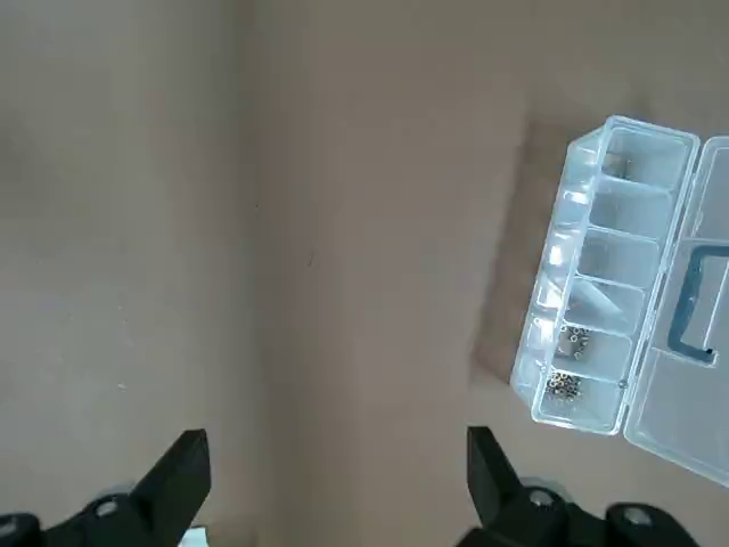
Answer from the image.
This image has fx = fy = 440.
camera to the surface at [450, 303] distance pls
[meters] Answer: around 0.60 m
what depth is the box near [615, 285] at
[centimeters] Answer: around 51 cm
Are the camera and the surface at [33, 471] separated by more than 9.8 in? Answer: yep
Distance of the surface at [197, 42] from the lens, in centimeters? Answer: around 55 cm
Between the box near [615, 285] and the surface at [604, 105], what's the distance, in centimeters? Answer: around 25 cm
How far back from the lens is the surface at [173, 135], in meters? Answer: around 0.56 m
